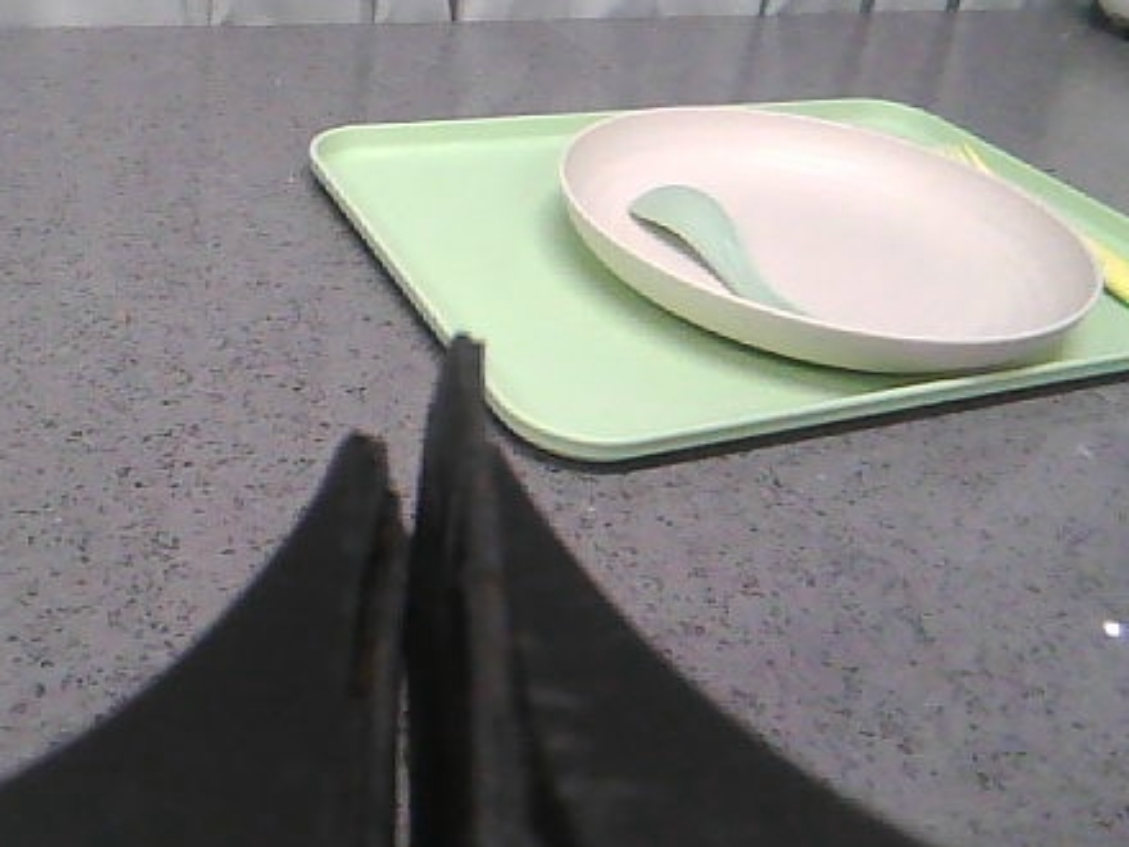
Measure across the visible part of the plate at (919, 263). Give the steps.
True span ≈ 21.5 cm
Edge pixels: (563, 190), (1096, 297)
Span in pixels = √((1096 − 563)² + (297 − 190)²) = 544 px
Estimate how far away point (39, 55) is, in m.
0.70
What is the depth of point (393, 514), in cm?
11.3
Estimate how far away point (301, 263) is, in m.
0.52
